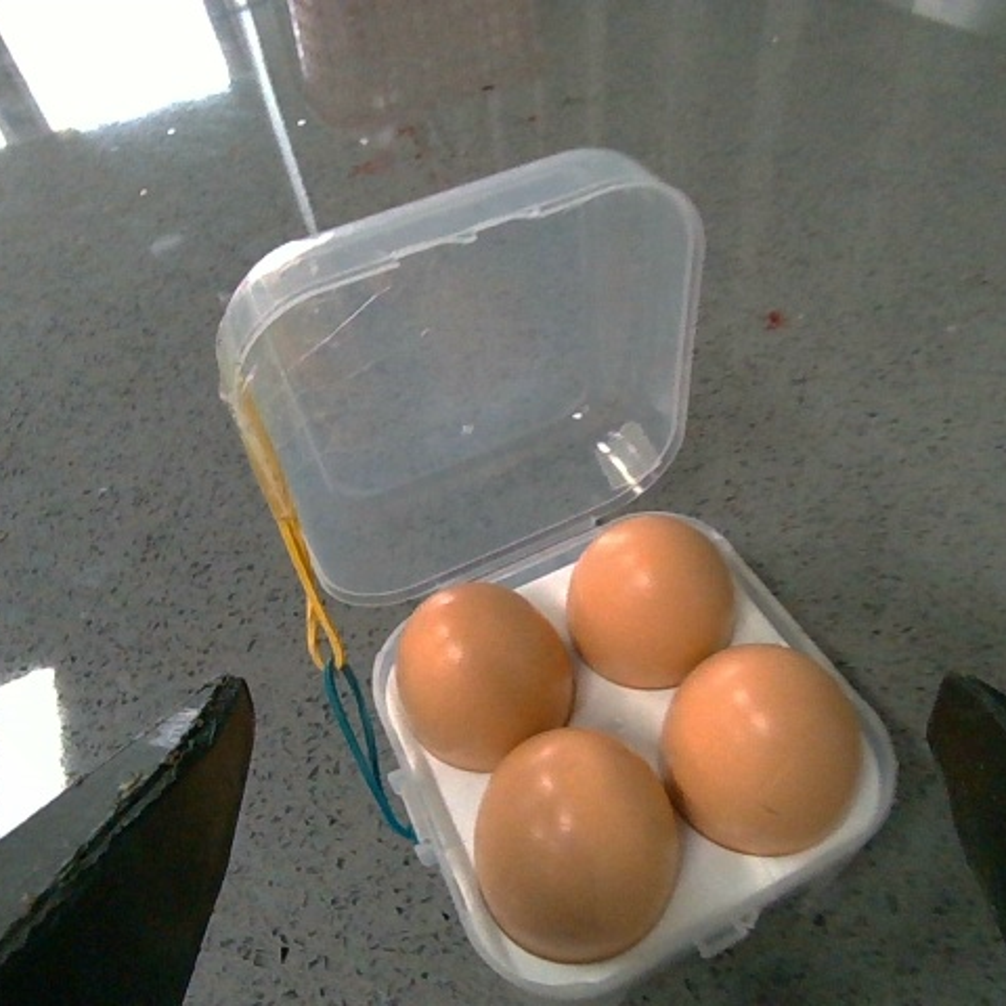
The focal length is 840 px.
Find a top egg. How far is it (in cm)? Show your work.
Pixel: (654, 587)
Edges: (583, 655), (714, 547)
Apparent size = sqrt((714 - 583)^2 + (655 - 547)^2) = 170 px
Physical size ≈ 4.1 cm
Depth = focal length * physical size / apparent size = 840 * 4.1 / 170 = 20.3 cm
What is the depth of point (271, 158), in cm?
52.1
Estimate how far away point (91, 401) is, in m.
0.366
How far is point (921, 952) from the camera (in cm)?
18.5
